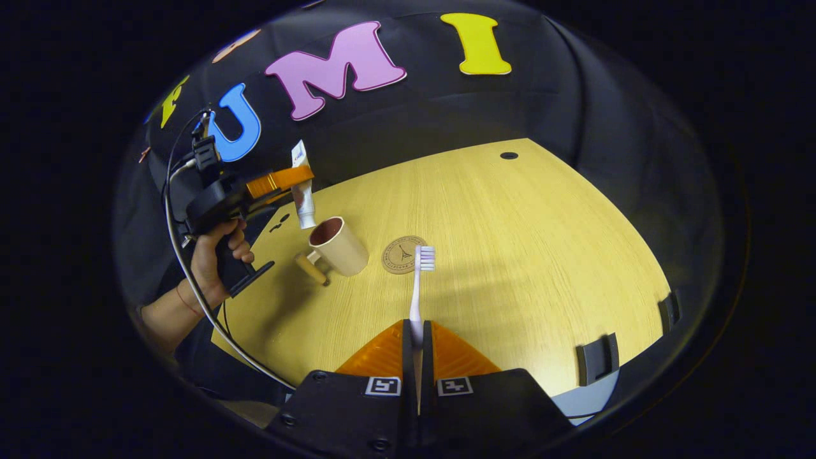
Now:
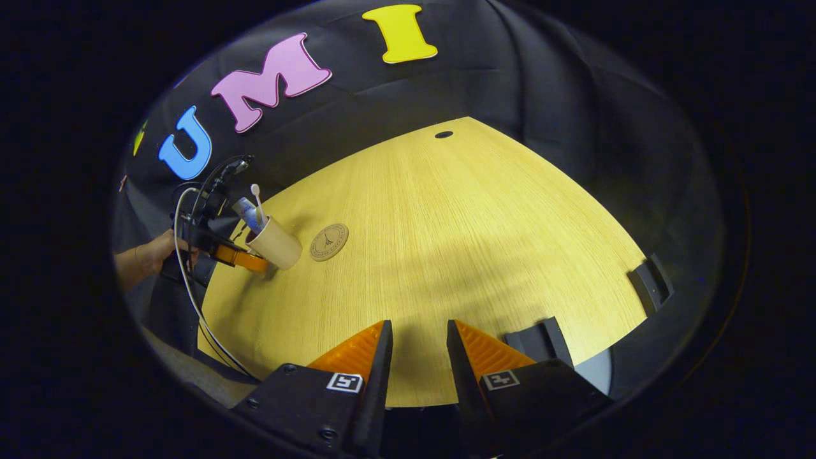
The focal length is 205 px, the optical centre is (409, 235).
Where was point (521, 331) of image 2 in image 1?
[589, 344]
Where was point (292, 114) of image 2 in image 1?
[357, 109]
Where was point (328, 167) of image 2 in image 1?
[386, 170]
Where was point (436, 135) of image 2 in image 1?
[501, 155]
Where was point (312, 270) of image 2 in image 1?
[387, 282]
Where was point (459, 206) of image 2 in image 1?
[541, 235]
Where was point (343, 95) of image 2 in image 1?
[415, 99]
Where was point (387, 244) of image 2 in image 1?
[476, 264]
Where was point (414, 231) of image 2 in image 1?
[502, 255]
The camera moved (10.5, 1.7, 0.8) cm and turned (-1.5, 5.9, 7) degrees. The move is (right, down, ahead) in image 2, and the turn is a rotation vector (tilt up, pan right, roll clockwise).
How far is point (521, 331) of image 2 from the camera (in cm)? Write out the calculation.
In image 1: (589, 344)
Lens distortion: too large to triangulate
Depth ≈ 14.0 cm
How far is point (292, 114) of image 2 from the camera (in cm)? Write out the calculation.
In image 1: (357, 109)
Lens distortion: too large to triangulate
Depth ≈ 44.1 cm
